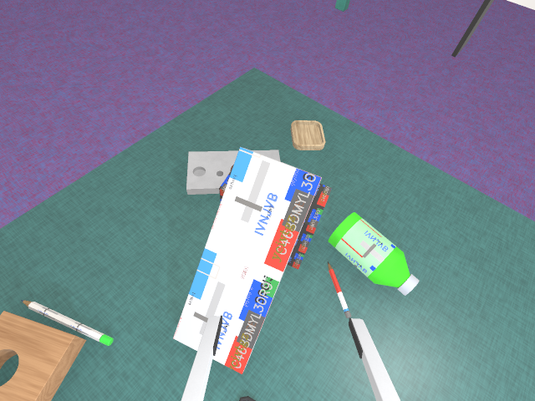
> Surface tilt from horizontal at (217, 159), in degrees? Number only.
0
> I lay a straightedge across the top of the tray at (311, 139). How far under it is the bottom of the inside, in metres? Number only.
0.008
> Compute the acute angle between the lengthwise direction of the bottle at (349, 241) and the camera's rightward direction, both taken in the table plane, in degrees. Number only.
47
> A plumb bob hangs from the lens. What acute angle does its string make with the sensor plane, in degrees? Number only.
56
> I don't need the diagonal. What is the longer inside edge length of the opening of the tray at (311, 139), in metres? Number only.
0.066
